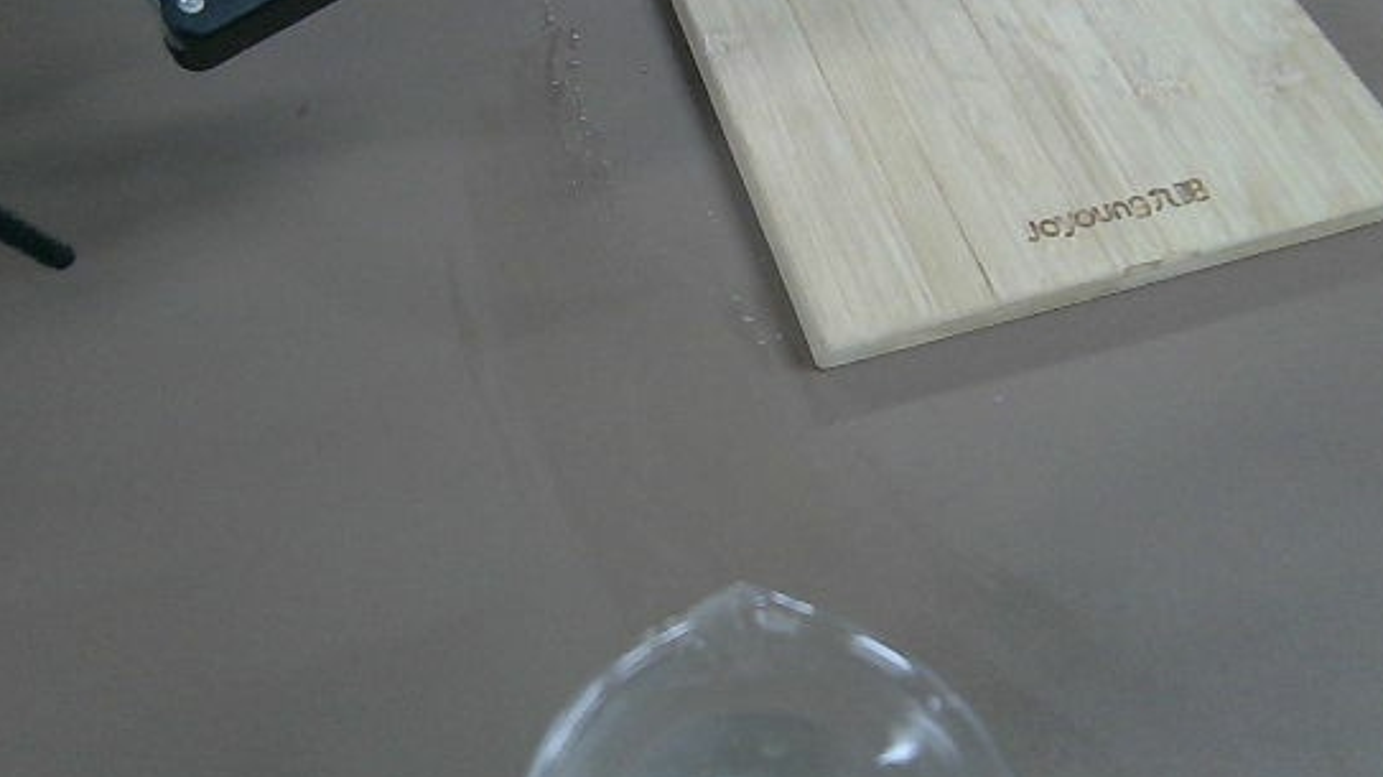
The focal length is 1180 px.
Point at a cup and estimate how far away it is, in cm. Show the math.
Location: (762, 740)
Opposite edges: (551, 728), (981, 728)
Size in the image = 981 − 551 = 430 px
Actual size ≈ 12.5 cm
Depth = focal length × actual size ÷ size in the image = 1180 × 12.5 ÷ 430 = 34.3 cm
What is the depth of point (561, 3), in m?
0.508
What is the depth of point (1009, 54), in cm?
46.3
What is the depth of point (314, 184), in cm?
45.8
